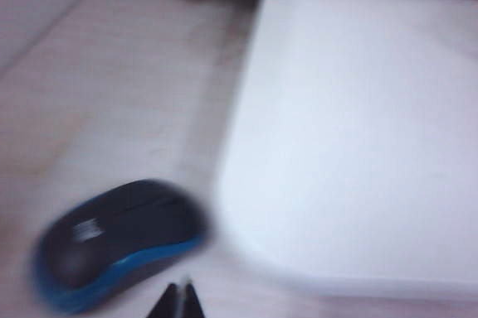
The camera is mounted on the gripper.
Operator: open gripper how much for the mouse (millimetres)?
Robot: 52 millimeters
Operator: How long do you think the mouse is (millimetres)?
Robot: 93 millimeters
Operator: In this picture, how far from the camera is the mouse (millimetres)?
Robot: 194 millimeters
